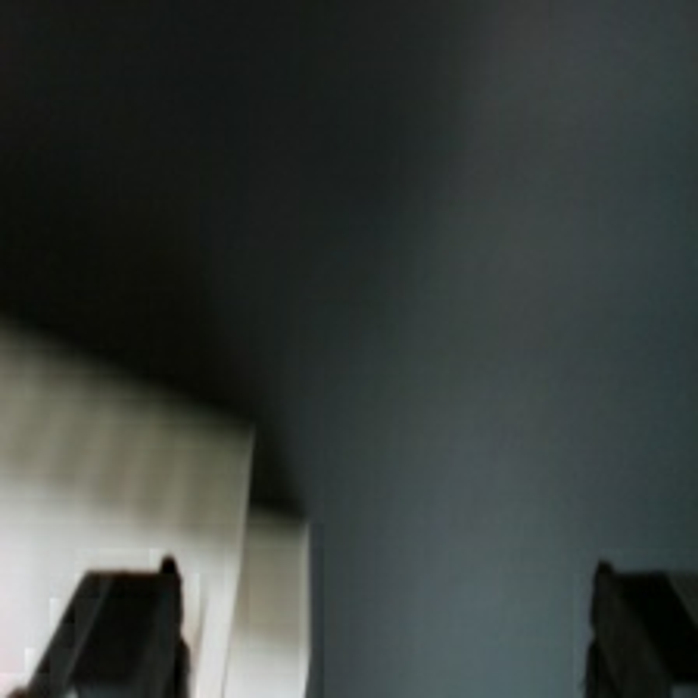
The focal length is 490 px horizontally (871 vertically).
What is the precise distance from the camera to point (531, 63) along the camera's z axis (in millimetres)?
138

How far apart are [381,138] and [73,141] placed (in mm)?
82

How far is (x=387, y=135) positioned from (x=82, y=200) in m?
0.083

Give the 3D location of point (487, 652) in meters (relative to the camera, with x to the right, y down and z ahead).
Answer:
(0.050, 0.065, 0.185)

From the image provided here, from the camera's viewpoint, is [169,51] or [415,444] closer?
[169,51]

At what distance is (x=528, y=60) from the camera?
13.7 cm

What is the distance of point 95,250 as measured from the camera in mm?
136

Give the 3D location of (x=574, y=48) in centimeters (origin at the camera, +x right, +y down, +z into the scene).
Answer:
(6.2, -4.6, 13.8)

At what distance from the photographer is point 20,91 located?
0.411 feet

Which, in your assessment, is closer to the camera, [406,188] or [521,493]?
[406,188]

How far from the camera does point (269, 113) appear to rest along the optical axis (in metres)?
0.133

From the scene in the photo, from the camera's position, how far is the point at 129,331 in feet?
0.465

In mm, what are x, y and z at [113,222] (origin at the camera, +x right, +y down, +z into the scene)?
(-65, -19, 135)

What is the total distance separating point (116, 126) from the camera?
129 millimetres

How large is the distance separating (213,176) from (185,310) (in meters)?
0.024

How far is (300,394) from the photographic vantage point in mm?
153

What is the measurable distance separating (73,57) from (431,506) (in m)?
0.129

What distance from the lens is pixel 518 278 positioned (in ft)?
0.499

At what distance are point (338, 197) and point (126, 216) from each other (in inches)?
2.28

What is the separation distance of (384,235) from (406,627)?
84 mm
